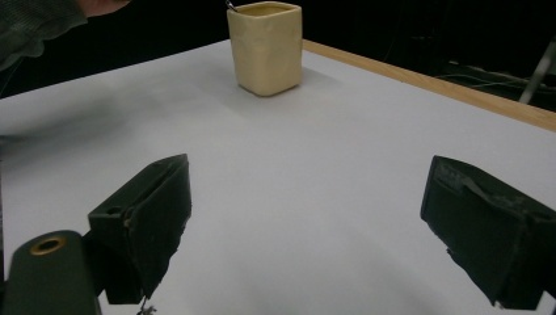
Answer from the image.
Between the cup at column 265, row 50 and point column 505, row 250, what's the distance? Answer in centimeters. Approx. 34.8 cm.
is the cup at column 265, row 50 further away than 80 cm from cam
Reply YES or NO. NO.
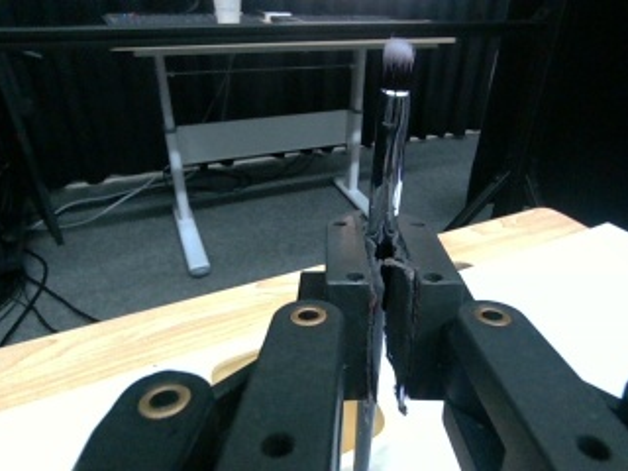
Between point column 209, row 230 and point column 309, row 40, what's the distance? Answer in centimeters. Approx. 92.6 cm.
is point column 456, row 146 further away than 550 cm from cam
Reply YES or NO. NO.
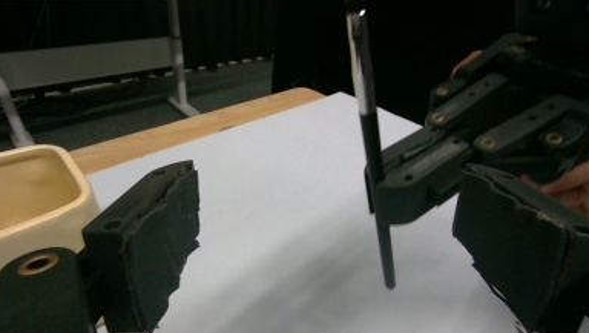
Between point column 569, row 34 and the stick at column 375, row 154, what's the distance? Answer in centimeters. Approx. 11.4 cm.
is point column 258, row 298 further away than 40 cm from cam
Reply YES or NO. NO.
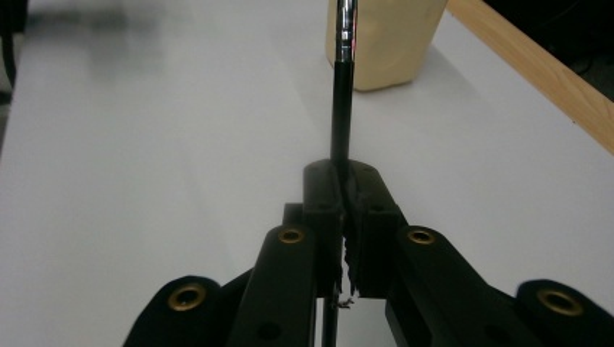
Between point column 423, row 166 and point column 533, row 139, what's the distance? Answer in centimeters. Approx. 11.4 cm.
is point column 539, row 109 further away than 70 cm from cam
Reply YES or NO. NO.
